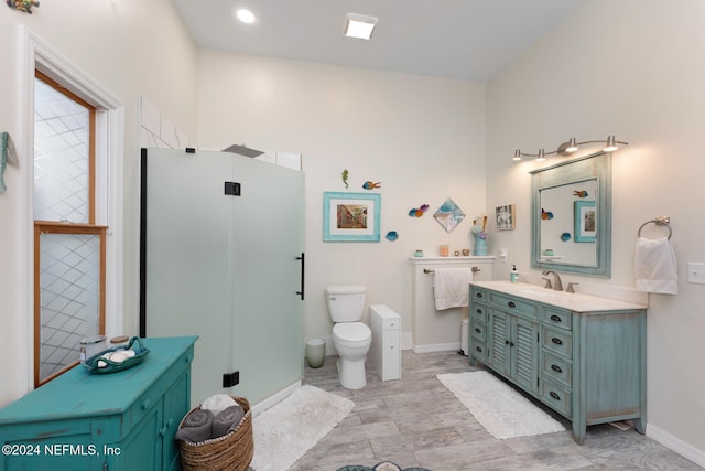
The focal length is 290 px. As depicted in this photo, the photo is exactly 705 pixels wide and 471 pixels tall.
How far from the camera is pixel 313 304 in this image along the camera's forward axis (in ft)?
10.3

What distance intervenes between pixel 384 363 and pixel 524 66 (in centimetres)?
327

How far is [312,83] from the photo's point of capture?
3184 mm

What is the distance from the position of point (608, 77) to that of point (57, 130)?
3.44 m

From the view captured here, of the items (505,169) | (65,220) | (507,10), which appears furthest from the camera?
(505,169)

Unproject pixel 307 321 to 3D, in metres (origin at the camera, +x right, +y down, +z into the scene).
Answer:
(-0.48, 0.93, 3.14)

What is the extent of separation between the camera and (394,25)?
2.62 meters

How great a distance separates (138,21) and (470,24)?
8.54ft

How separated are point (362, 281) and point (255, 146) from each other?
1878mm

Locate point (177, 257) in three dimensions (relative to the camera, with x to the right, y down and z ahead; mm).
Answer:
(-1153, 145, 1911)

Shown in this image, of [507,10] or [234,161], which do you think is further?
[507,10]

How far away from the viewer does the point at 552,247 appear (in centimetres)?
264

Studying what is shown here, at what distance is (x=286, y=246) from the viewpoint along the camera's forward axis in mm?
2447

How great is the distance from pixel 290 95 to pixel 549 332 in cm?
321

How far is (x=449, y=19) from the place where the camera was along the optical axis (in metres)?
2.55

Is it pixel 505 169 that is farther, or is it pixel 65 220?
pixel 505 169

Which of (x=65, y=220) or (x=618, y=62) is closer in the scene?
(x=65, y=220)

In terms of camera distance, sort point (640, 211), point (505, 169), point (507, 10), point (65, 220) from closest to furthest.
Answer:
1. point (65, 220)
2. point (640, 211)
3. point (507, 10)
4. point (505, 169)

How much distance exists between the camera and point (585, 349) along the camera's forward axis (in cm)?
183

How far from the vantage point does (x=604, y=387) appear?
186 cm

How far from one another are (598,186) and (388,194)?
6.14 feet

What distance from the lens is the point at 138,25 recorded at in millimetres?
1817

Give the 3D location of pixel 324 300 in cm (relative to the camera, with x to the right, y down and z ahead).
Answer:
(-31, 71, 317)
